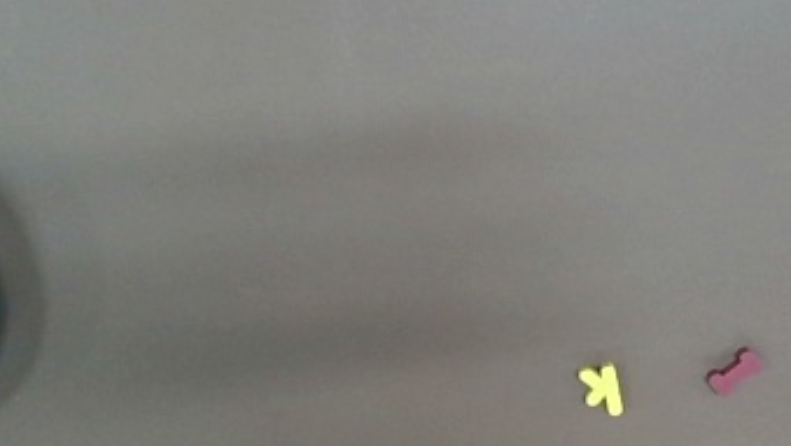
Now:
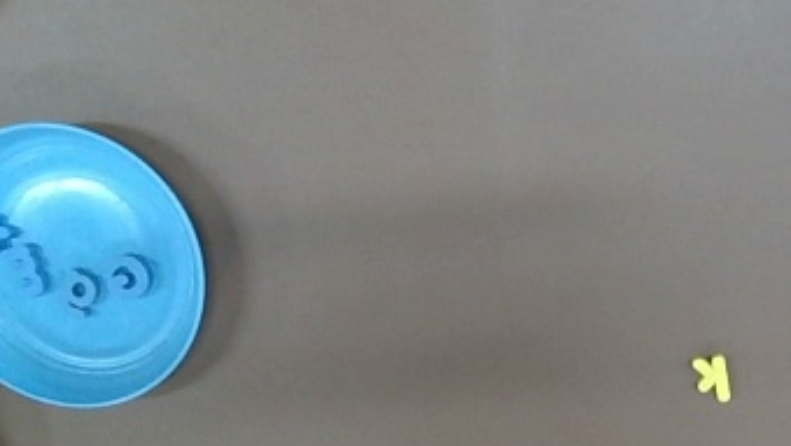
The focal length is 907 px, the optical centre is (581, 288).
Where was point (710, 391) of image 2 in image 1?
[600, 404]
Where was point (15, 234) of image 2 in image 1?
out of view
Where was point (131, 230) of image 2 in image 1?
out of view
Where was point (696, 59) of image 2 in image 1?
[573, 28]
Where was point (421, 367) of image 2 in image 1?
[266, 390]
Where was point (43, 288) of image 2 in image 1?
out of view
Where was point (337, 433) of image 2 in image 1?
out of view
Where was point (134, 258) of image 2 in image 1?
out of view
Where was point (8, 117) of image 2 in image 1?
out of view
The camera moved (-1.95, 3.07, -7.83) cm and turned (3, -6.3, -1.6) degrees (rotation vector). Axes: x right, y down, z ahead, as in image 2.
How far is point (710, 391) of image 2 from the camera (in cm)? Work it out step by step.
Same point in image 1: (600, 404)
Lens distortion: small
With the camera's turn undone = (600, 404) rotated by (-3, 6.3, 1.6) degrees = (697, 456)
Shift in y = 456 - 391 = 65 px
Pixels from centre = 456 - 288 = 168 px
Depth = (focal length · move down - pixels from centre · move ahead) / shift = (907 · 3.07 - 168 · (-7.83)) / 65 = (2784.49 - (-1315.44)) / 65 = 4099.93 / 65 = 63.1 cm
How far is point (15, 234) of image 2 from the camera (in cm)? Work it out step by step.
Same point in image 1: out of view, so can't triangulate
Depth ≈ 62.2 cm
